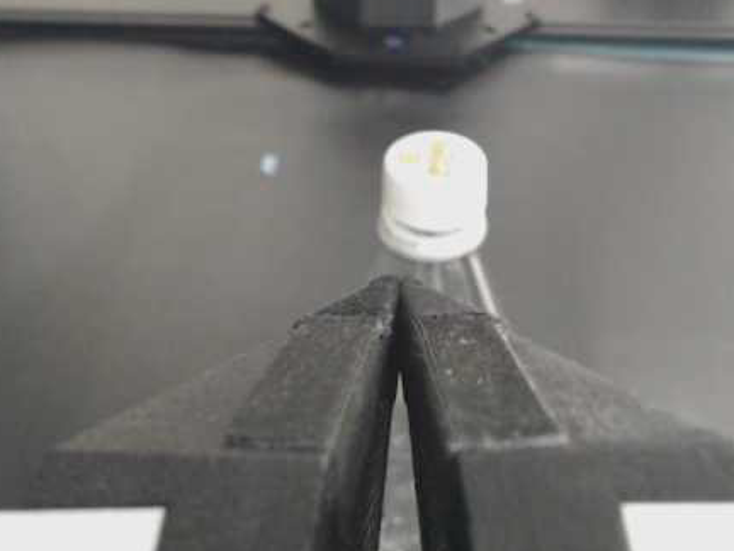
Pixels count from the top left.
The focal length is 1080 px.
**How far does pixel (x=63, y=385) lie from the point of view of this shot?**
42.6 centimetres

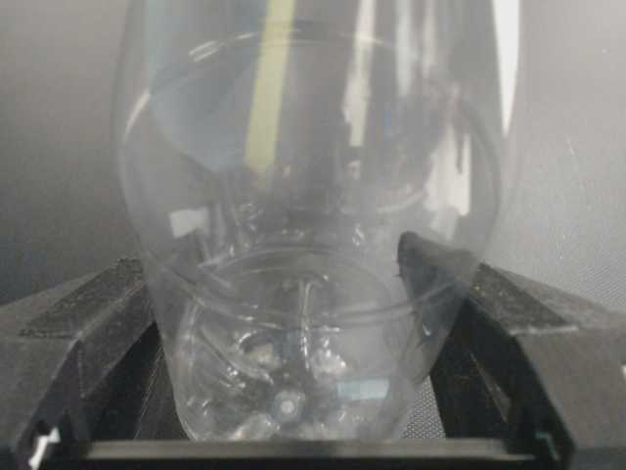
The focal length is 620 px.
**How far does pixel (x=621, y=63) lie from the point of view of this shot?**
28.7 centimetres

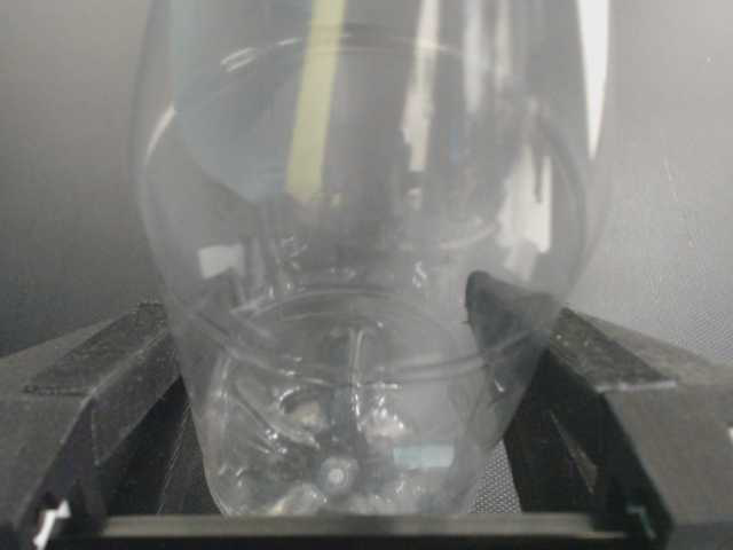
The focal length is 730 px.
**How far does pixel (x=719, y=105) lie from the point of view of this shot?**
27.6 centimetres

